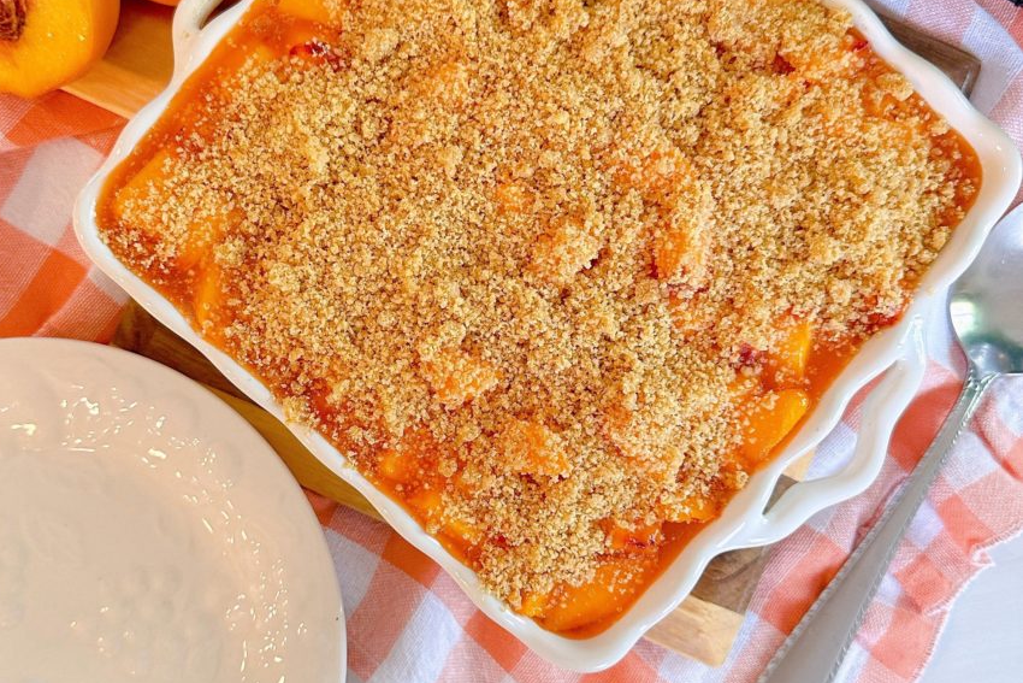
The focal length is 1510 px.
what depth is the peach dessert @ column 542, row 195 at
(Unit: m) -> 0.429m.
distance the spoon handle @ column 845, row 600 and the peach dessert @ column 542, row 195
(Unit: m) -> 0.181m.
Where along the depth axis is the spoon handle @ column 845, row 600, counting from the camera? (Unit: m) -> 0.495m.
